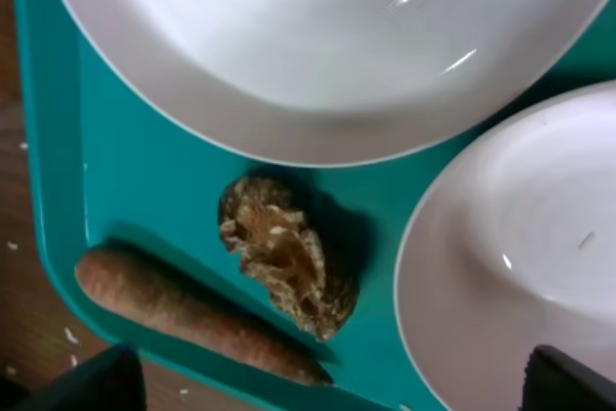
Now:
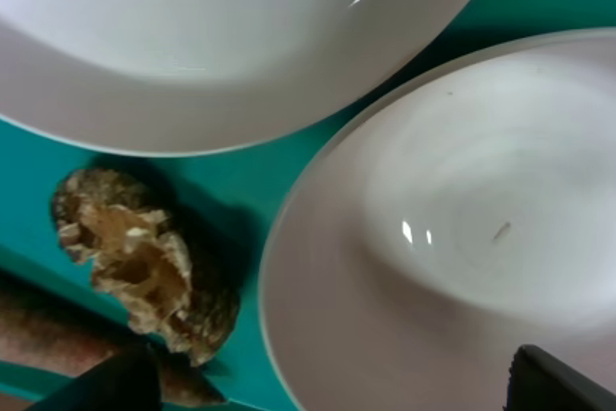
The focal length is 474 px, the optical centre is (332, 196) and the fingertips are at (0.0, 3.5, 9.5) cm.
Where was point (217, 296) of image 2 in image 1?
[345, 282]
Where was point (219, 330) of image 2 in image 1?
[344, 310]
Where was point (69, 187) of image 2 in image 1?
[235, 190]
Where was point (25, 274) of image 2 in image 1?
[179, 264]
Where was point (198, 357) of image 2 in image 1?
[324, 334]
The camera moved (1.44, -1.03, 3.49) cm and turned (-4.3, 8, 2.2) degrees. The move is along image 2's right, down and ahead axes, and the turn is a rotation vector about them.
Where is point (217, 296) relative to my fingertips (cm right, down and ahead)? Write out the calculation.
Same point in image 1: (345, 282)
Lens distortion: small
Without the rotation = (345, 282) rotated by (4.3, -8, -2.2) degrees = (281, 247)
Disparity in x = 281 - 217 = 64 px
Pixels from centre = 281 - 332 = -51 px
Depth = (focal length * move right - pixels from centre * move ahead) / disparity = (474 * 1.44 - (-51) * 3.49) / 64 = (682.56 - (-177.99)) / 64 = 860.55 / 64 = 13.4 cm
Right of the camera = (x - centre x) * depth / focal length = (217 - 332) * 13.4 / 474 = -3.3 cm
Down from the camera = (y - centre y) * depth / focal length = (296 - 196) * 13.4 / 474 = 2.8 cm
From the fingertips = (right, down, depth) - fingertips = (-3.3, 2.8, 13.4) - (0.0, 3.5, 9.5) = (-3.3, -0.7, 3.9) cm
Between the fingers? no
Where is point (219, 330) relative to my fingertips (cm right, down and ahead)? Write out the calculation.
Same point in image 1: (344, 310)
Lens distortion: small
Without the rotation = (344, 310) rotated by (4.3, -8, -2.2) degrees = (282, 274)
Disparity in x = 282 - 219 = 63 px
Pixels from centre = 282 - 332 = -50 px
Depth = (focal length * move right - pixels from centre * move ahead) / disparity = (474 * 1.44 - (-50) * 3.49) / 63 = (682.56 - (-174.5)) / 63 = 857.06 / 63 = 13.6 cm
Right of the camera = (x - centre x) * depth / focal length = (219 - 332) * 13.6 / 474 = -3.2 cm
Down from the camera = (y - centre y) * depth / focal length = (330 - 196) * 13.6 / 474 = 3.8 cm
From the fingertips = (right, down, depth) - fingertips = (-3.2, 3.8, 13.6) - (0.0, 3.5, 9.5) = (-3.2, 0.3, 4.1) cm
Between the fingers? no
